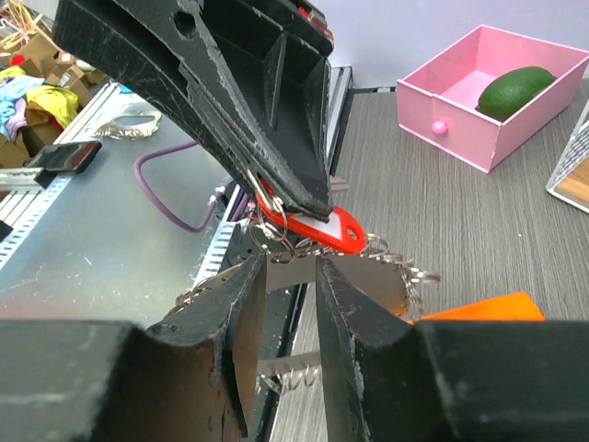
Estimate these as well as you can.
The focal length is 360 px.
Prompt: Which one's nearer, the point at 27,107 or the point at 182,201?
Response: the point at 182,201

Prompt: Please tell me the depth of the point at 38,307 as seen from the camera.
Response: 0.472 m

Prompt: Can you estimate how far the point at 502,363 is from the point at 45,63?
Response: 3.376 m

Prompt: Determine whether the point at 391,98 is located at a distance greater than 0.28 m from the camera. True or false?
Response: true

